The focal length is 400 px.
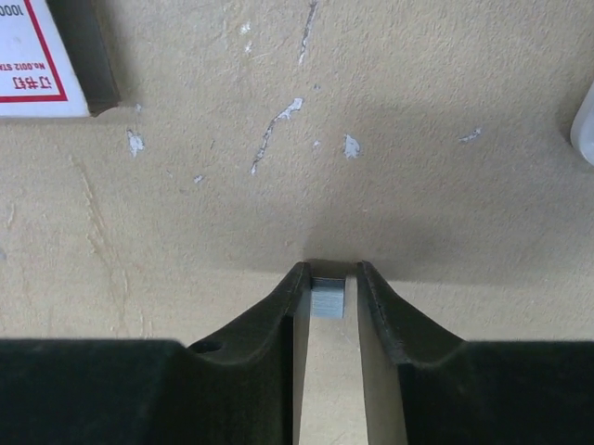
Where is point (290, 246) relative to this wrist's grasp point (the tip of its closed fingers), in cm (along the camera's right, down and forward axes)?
(-1.6, -0.9, 0.1)

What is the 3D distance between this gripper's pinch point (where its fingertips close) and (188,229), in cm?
5.5

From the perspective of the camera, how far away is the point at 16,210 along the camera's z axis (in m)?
0.162

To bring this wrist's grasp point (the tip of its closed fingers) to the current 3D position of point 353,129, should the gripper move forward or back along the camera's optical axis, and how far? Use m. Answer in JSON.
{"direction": "back", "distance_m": 0.025}

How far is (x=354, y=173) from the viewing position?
131 mm

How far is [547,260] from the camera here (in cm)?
13.5

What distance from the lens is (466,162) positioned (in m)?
0.122

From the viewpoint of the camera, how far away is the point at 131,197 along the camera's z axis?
0.150 m

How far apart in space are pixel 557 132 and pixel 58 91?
0.142 metres

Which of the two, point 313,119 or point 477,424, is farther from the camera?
point 313,119

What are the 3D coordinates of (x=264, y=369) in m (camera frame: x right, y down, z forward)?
(-0.005, 0.022, 0.062)

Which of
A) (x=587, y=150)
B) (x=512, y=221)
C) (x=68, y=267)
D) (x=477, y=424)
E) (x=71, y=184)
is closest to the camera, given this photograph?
(x=477, y=424)

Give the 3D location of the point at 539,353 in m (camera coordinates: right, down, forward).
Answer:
(0.021, 0.011, 0.032)

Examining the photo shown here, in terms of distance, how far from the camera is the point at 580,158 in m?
0.115

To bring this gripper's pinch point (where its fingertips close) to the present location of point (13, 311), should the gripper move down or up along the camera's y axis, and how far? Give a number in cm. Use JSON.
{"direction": "down", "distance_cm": 2.3}

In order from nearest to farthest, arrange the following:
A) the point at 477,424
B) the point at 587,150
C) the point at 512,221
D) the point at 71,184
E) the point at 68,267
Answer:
the point at 477,424 → the point at 587,150 → the point at 512,221 → the point at 71,184 → the point at 68,267

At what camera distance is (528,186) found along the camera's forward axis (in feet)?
0.403

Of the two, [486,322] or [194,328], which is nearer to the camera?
[486,322]

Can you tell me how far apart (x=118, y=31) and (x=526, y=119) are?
0.121 meters

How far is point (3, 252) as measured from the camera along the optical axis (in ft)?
0.571

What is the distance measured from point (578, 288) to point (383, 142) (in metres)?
0.093

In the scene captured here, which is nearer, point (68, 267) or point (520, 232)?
point (520, 232)

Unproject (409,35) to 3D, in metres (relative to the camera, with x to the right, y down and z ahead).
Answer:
(0.031, -0.051, 0.108)

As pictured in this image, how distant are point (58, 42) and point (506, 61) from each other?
118 millimetres

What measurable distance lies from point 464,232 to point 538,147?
0.118 feet

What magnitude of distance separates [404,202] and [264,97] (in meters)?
0.056

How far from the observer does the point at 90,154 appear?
0.144m
